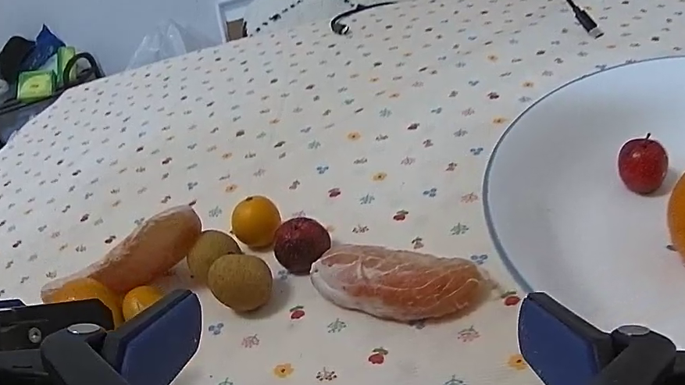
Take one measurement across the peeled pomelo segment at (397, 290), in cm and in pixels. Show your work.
Physical size ≈ 2.9 cm
Opposite edges: (394, 321), (403, 249)
Size in the image = √((403 - 394)² + (321 - 249)²) = 73 px
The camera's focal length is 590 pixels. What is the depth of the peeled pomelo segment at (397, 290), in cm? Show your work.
Depth = focal length × physical size / size in the image = 590 × 2.9 / 73 = 23.4 cm
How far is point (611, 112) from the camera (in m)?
0.265
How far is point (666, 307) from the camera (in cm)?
18.6
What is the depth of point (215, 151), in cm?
39.1
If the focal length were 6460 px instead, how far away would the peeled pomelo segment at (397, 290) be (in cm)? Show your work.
Depth = focal length × physical size / size in the image = 6460 × 2.9 / 73 = 256.6 cm
